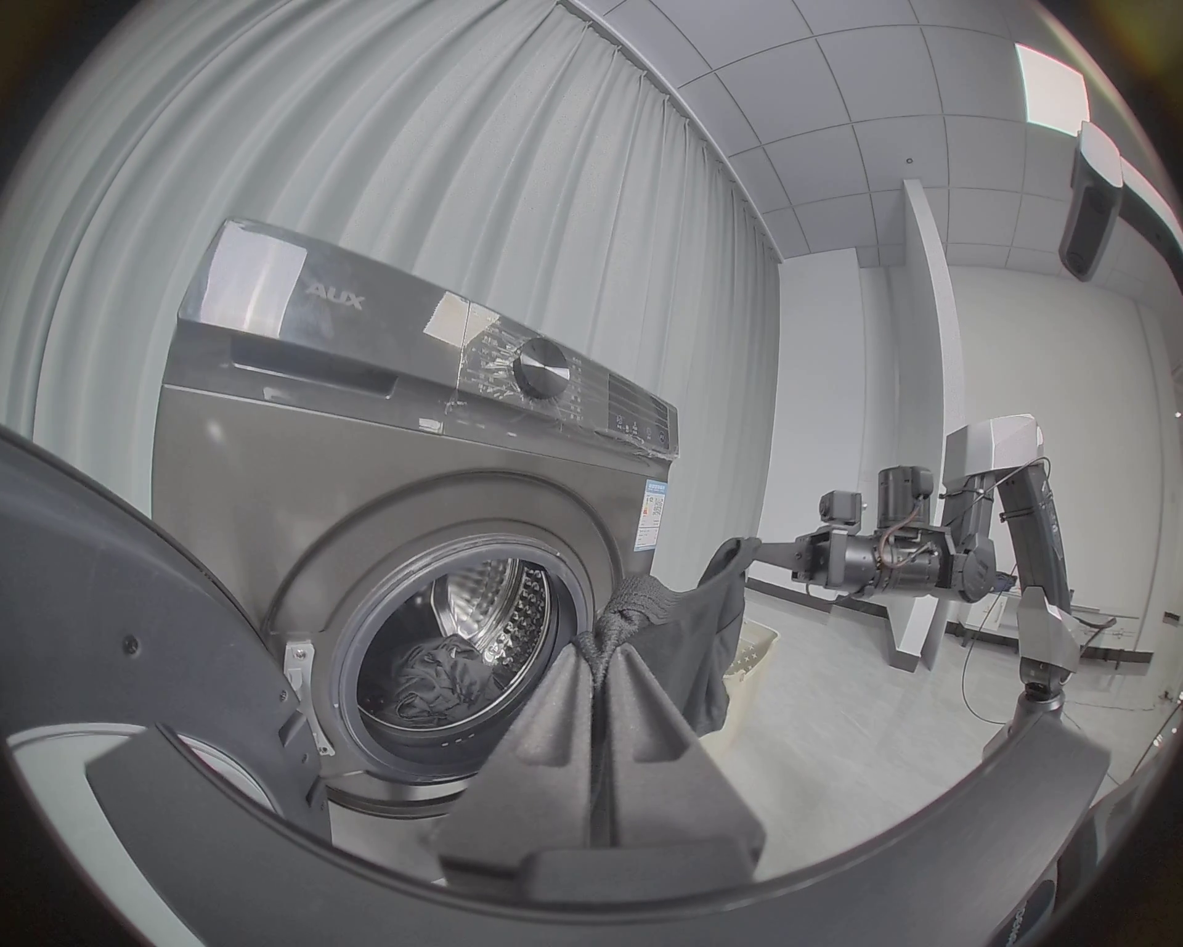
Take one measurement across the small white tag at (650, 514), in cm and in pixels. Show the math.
Actual span ≈ 11.4 cm
Edge pixels: (643, 550), (657, 481)
Span in pixels = sqrt((657 - 643)^2 + (550 - 481)^2) = 70 px
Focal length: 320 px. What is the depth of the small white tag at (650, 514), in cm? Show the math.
Distance from the camera = focal length * actual span / span in pixels = 320 * 11.4 / 70 = 52.1 cm
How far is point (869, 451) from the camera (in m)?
1.863
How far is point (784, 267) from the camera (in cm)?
232.8
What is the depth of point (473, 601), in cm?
59.1
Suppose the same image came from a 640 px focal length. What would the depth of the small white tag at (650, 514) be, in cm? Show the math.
Distance from the camera = focal length * actual span / span in pixels = 640 * 11.4 / 70 = 104.2 cm
